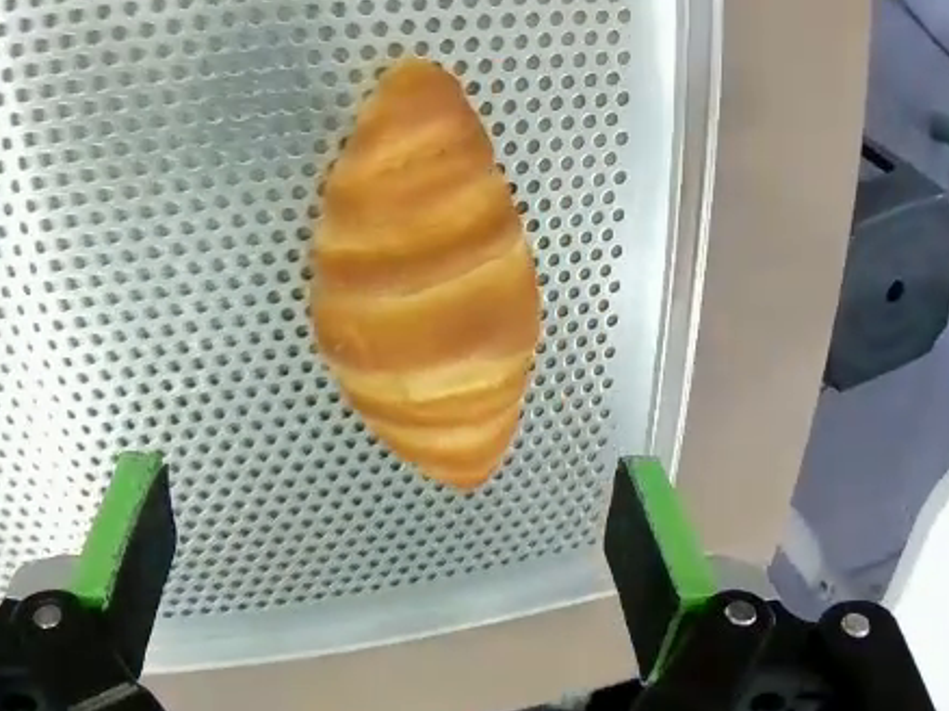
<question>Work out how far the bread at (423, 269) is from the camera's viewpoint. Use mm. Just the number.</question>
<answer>216</answer>
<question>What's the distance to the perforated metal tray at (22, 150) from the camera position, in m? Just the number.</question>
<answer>0.225</answer>
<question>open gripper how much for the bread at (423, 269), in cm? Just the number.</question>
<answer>6.7</answer>
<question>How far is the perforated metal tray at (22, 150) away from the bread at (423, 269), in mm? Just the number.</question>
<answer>129</answer>
